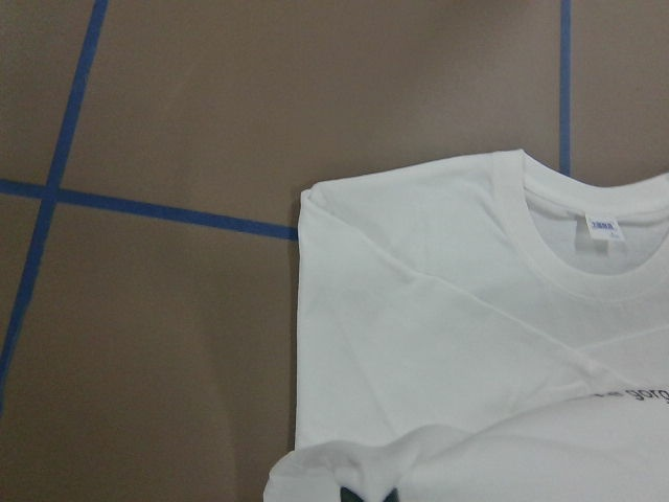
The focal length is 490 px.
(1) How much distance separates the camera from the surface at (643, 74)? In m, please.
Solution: 0.452 m
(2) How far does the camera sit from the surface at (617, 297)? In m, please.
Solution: 0.398 m
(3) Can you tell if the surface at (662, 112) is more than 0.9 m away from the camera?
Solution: No
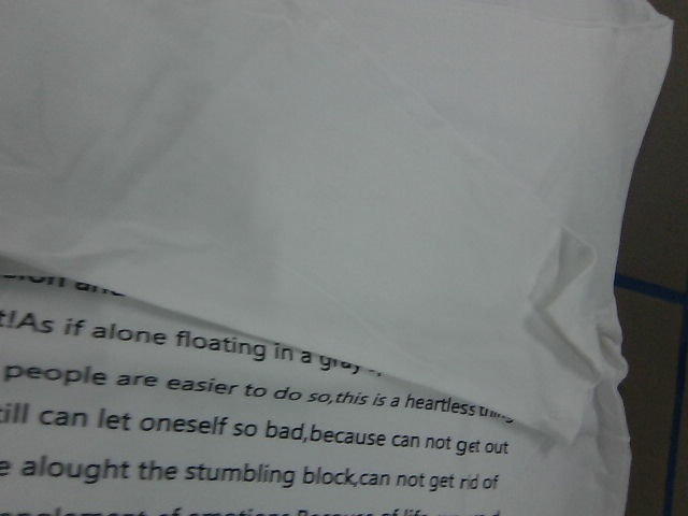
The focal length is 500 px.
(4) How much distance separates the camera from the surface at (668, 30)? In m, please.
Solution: 0.382 m
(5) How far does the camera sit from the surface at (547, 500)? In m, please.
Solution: 0.323 m
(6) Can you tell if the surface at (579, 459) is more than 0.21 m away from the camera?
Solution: Yes
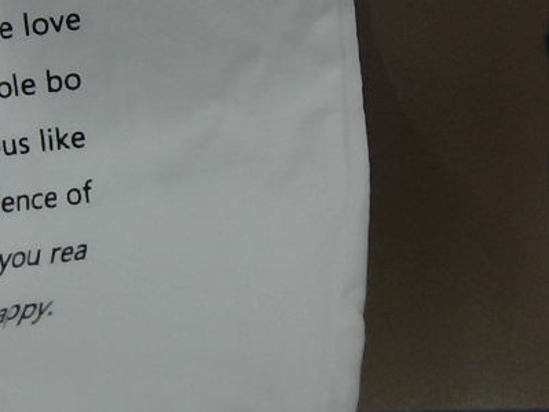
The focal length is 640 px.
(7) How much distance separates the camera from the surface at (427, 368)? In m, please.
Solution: 0.243 m
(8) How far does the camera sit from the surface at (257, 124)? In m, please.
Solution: 0.204 m
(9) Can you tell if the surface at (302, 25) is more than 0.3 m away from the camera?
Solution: No
